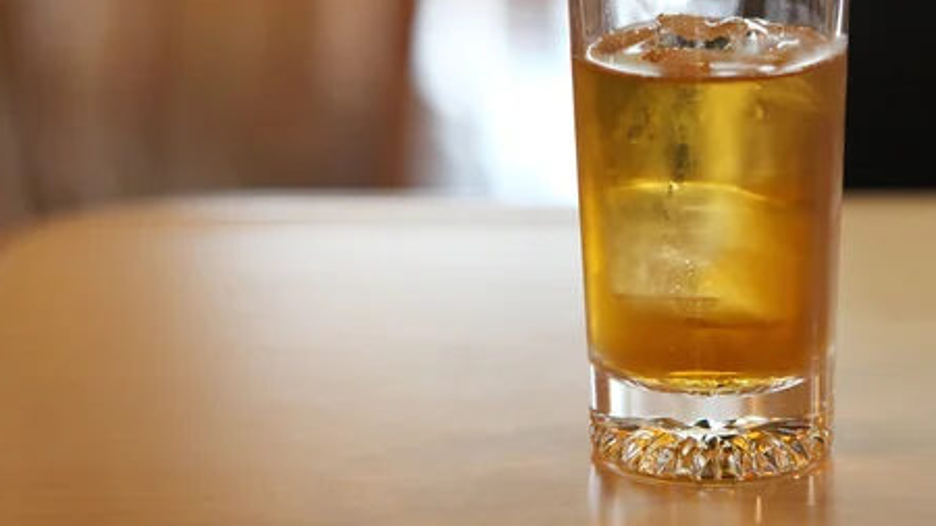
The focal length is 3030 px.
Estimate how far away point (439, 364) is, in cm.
76.2
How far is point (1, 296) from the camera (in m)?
0.828
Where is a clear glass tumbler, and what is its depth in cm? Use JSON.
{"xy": [710, 194], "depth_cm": 67.3}
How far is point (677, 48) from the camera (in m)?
0.670
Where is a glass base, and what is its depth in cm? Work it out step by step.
Position in the image: (710, 431)
Opposite edges: (591, 429), (830, 433)
Size in the image = sqrt((830 - 591)^2 + (433 - 429)^2) = 239 px
True size: about 5.4 cm
Distance = focal length * true size / size in the image = 3030 * 5.4 / 239 = 68.5 cm
